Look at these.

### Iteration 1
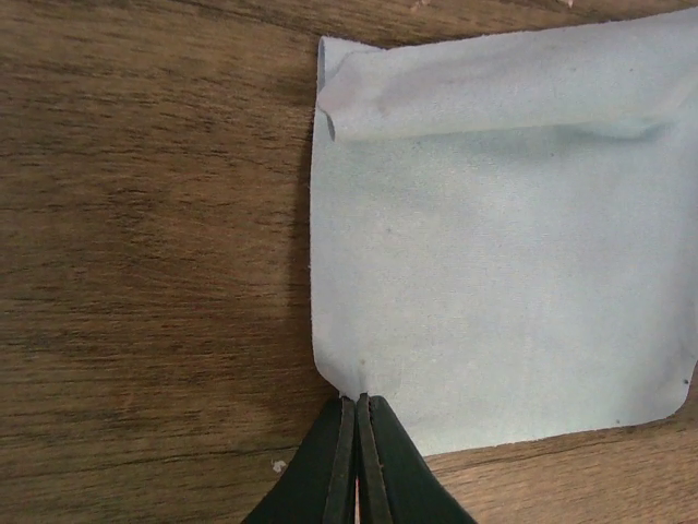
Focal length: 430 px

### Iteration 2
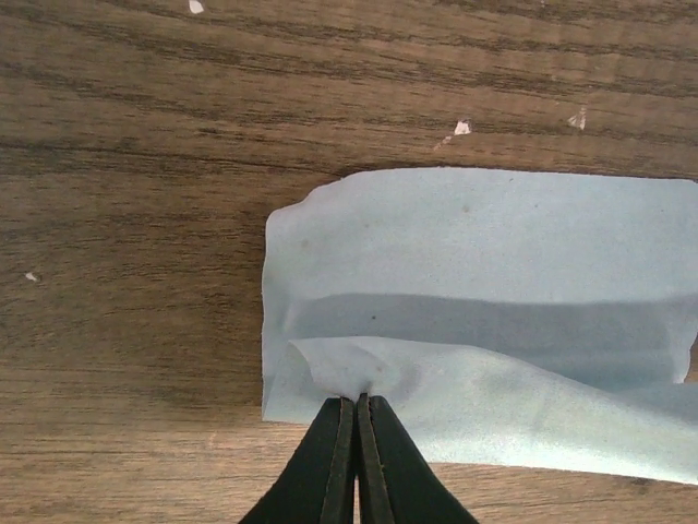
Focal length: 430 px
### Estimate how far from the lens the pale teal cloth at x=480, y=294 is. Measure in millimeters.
approx. 119mm

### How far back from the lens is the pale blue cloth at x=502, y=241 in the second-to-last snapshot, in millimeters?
approx. 104mm

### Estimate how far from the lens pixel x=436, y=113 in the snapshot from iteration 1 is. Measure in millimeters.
approx. 88mm

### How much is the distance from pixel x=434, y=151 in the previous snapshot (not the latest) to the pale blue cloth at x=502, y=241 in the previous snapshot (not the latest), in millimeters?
approx. 29mm

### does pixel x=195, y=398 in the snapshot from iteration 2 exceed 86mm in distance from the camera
yes

